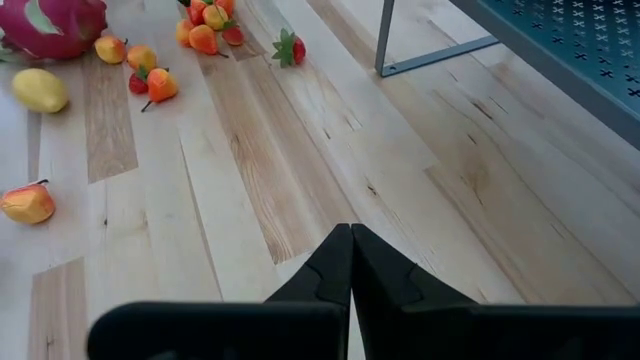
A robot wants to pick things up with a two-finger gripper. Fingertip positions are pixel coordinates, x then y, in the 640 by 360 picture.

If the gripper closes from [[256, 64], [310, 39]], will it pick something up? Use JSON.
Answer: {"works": true}

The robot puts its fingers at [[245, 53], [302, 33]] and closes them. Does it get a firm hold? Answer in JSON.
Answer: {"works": false, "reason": "slips"}

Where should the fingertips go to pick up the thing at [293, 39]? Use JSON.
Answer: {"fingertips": [[264, 56], [313, 51]]}

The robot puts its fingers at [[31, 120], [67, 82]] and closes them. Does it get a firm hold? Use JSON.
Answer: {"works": true}

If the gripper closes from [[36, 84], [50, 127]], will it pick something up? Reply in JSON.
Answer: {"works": true}

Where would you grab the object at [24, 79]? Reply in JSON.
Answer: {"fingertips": [[19, 117], [78, 86]]}

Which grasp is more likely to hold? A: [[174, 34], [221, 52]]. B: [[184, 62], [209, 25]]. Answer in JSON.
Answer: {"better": "A", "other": "blocked"}

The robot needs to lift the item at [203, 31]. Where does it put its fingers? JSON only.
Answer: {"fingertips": [[166, 43], [229, 41]]}

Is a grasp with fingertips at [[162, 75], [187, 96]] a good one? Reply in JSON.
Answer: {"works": true}

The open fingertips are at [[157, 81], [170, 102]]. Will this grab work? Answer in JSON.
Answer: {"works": true}

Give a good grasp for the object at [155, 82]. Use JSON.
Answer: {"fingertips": [[135, 103], [190, 79]]}

